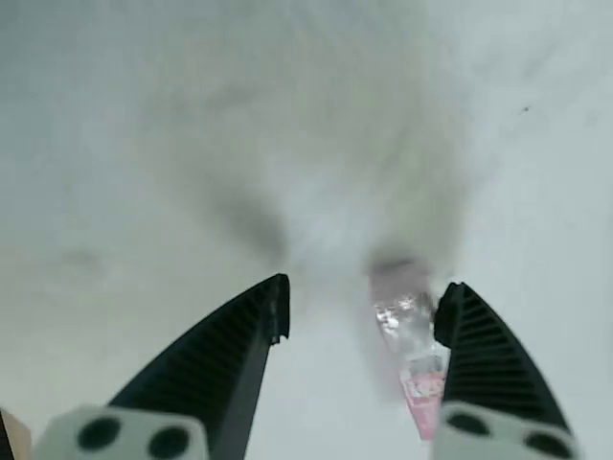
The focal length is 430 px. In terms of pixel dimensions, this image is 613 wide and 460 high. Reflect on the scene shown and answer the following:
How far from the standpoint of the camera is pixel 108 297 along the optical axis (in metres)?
0.172

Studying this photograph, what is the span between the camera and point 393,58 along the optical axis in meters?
0.131

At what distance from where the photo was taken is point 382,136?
139 mm

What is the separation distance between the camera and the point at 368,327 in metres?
0.173

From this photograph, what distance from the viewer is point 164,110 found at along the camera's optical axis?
0.460 feet

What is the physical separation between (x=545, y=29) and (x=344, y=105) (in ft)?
0.203

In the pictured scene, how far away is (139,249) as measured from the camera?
16.2cm

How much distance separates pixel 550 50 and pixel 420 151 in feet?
0.153

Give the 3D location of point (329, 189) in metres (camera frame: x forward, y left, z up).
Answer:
(0.149, -0.004, 0.014)

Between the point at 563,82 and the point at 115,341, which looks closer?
the point at 563,82

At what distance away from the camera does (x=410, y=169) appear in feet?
0.469

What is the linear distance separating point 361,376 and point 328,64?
125mm

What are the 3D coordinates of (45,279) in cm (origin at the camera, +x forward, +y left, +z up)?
(16.9, 10.6, -1.9)

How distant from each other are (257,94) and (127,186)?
0.056 m

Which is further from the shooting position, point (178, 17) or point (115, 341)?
point (115, 341)

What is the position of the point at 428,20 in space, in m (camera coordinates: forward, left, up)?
(0.125, -0.032, 0.061)

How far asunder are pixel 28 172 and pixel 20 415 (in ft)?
0.412

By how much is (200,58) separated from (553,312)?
0.153 metres

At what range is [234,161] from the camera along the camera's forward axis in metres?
0.145

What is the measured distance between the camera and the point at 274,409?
194 millimetres
